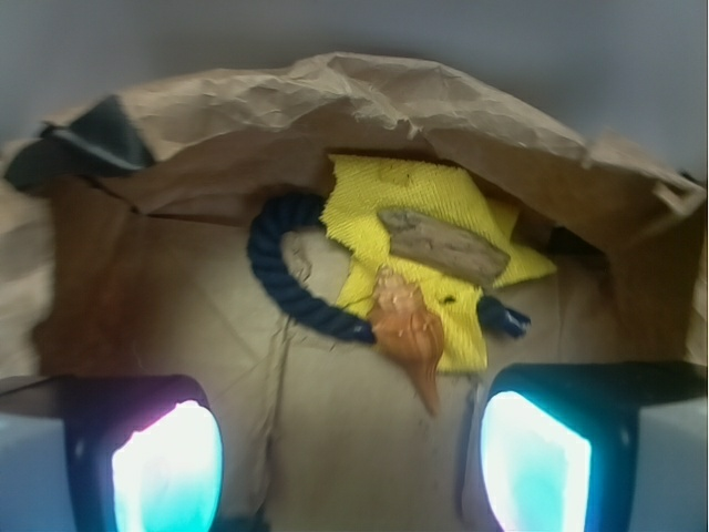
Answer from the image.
From this vantage point, how far off is point (234, 204)?
About 20.6 cm.
Estimate how far from the lens point (653, 273) is.
Maybe 12.1 cm.
How far apart are point (392, 201) and point (390, 371) in real space, point to point?
Just about 9.0 cm.
What's the camera-distance offset of point (233, 243) beyond point (392, 201)?
Around 3.1 cm, I think.
Need depth of point (390, 371) from the camera.
Looks like 19.5 cm.
how far away is point (243, 370) from the camera in this shot
Close to 19.2 cm.
Depth reading at point (478, 180)?
Depth: 17.3 cm.
